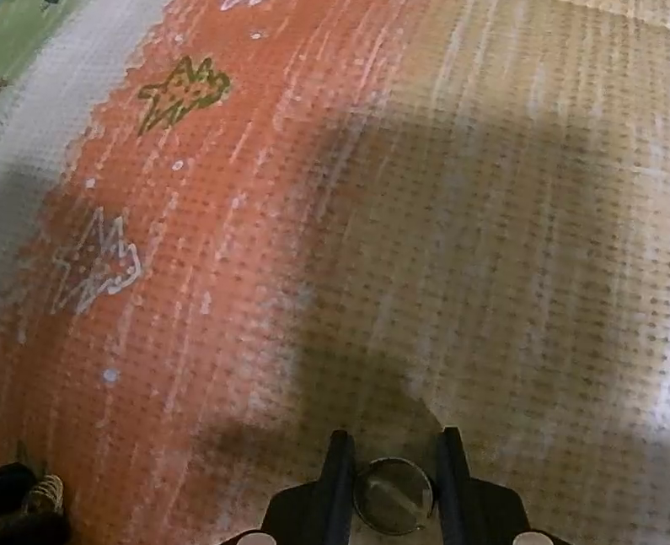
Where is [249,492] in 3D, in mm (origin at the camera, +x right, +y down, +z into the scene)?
(-22, 54, 120)

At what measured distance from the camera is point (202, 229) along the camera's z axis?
0.500ft

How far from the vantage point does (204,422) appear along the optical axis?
0.129m

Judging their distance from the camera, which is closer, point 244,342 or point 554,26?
point 244,342

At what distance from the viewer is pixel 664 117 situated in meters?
0.137

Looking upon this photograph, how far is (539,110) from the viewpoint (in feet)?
0.484

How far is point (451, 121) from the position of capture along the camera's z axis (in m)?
0.151

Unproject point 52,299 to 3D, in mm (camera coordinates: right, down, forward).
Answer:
(-95, 7, 155)

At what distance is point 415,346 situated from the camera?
0.414 ft

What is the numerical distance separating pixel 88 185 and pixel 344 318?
0.109 metres

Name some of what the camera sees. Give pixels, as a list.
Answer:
- partly hidden band (50,494)

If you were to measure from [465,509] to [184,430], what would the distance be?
7.8 cm

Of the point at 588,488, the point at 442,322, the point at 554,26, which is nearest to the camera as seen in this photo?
the point at 588,488

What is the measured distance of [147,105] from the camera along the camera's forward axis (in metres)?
0.181

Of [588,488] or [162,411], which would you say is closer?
[588,488]

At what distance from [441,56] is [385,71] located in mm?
20

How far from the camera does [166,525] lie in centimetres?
12.1

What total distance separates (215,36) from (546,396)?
0.579 feet
